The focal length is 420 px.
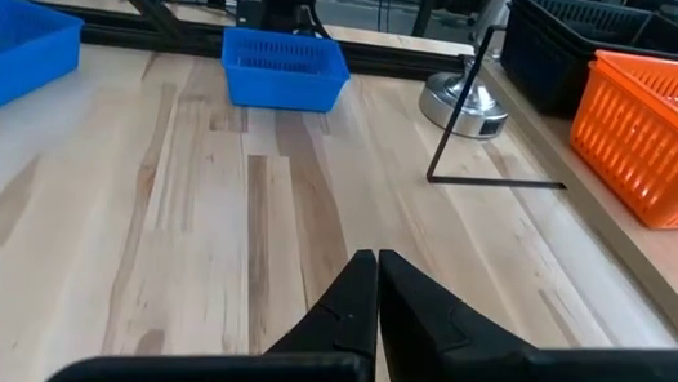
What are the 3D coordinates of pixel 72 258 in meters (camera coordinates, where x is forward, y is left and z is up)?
(0.320, 0.203, -0.052)

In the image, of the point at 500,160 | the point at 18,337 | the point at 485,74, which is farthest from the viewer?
the point at 500,160

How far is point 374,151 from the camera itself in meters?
0.508

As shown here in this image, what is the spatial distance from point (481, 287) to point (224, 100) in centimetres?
36.9

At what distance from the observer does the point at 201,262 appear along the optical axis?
0.341 meters

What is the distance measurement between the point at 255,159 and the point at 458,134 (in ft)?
0.927

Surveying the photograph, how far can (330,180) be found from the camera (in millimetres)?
452

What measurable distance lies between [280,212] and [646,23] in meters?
0.380

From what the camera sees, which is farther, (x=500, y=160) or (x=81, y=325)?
(x=500, y=160)

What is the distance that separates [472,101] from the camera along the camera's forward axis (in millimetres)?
569

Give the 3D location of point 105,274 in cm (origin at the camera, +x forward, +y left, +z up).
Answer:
(31.6, 17.6, -6.3)

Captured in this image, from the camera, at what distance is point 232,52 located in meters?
0.548

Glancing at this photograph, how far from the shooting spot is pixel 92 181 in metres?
0.384

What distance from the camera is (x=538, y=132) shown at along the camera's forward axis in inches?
12.40

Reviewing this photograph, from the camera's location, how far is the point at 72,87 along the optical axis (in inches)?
19.14

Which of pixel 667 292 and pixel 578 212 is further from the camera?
pixel 578 212

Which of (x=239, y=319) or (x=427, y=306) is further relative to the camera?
(x=239, y=319)

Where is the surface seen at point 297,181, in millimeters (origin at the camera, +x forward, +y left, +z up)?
(439, 43, 10)

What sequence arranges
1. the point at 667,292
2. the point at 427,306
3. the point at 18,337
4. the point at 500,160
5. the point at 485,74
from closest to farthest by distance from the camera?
the point at 427,306 < the point at 667,292 < the point at 18,337 < the point at 485,74 < the point at 500,160

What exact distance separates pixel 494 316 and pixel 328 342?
1.108 feet

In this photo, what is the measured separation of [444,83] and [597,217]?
0.389 metres

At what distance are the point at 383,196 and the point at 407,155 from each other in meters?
0.092

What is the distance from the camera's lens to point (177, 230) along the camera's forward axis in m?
0.361
